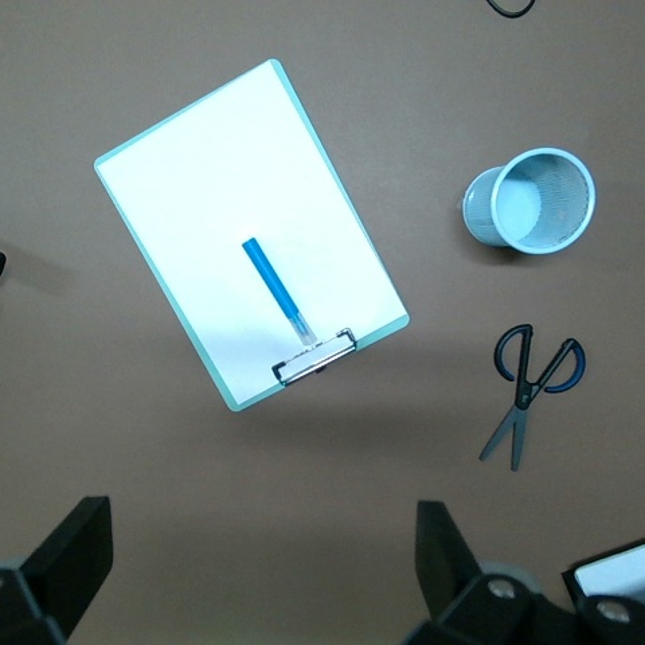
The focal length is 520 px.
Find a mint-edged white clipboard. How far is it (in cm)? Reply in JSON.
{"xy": [235, 168], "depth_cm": 54.3}
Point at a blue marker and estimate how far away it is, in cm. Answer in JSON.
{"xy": [253, 249], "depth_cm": 54.1}
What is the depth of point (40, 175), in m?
0.55
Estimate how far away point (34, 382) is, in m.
0.58
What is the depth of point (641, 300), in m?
0.55
